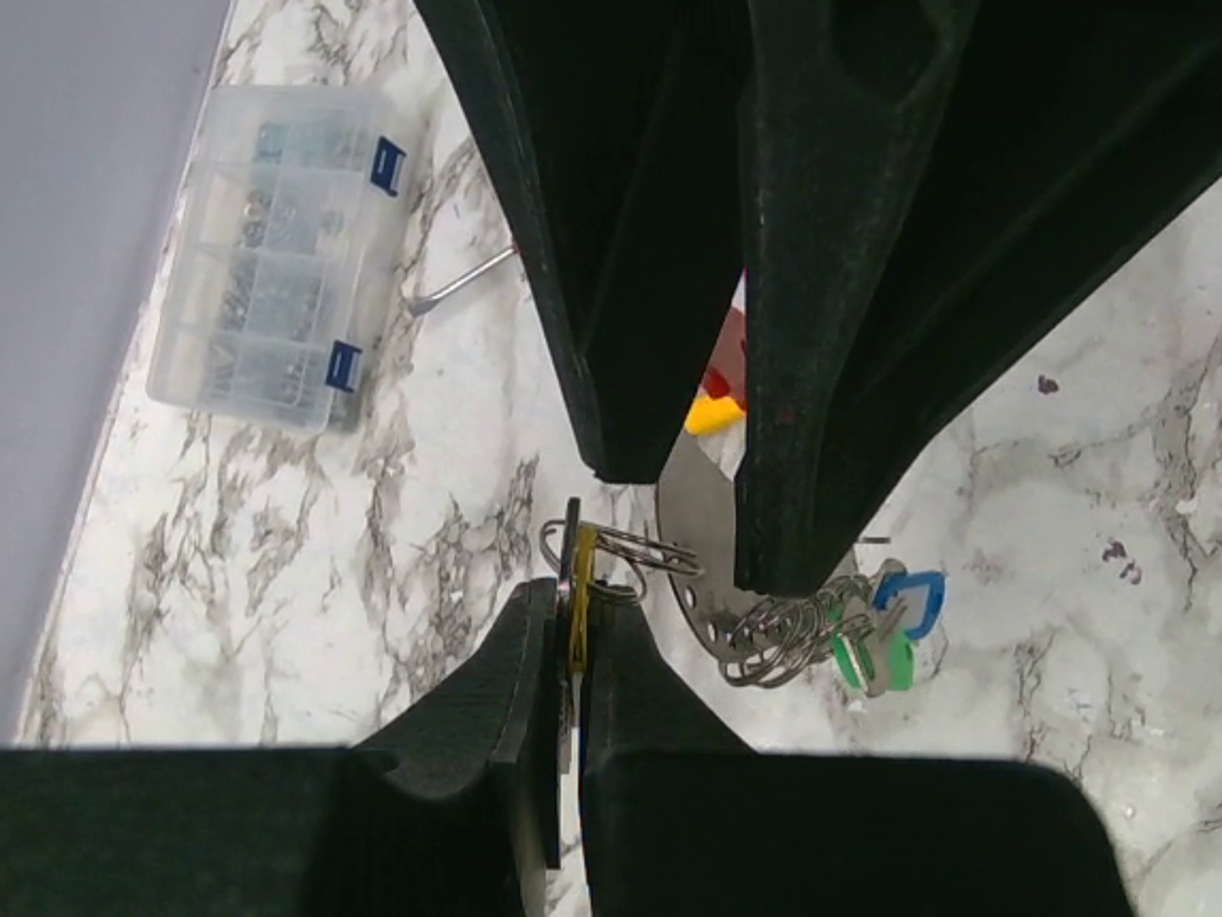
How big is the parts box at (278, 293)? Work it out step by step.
Real size ≈ 20.0 cm
Opposite edges: (251, 422), (322, 88)
Size in pixels = sqrt((322 - 251)^2 + (422 - 88)^2) = 341 px
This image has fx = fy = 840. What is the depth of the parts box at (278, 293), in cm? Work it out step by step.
Depth = focal length * real size / size in pixels = 840 * 20.0 / 341 = 49.3 cm
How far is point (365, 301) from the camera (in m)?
0.487
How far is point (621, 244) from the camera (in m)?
0.114
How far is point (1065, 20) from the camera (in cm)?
8.1
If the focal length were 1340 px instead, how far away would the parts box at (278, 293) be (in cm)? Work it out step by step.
Depth = focal length * real size / size in pixels = 1340 * 20.0 / 341 = 78.6 cm
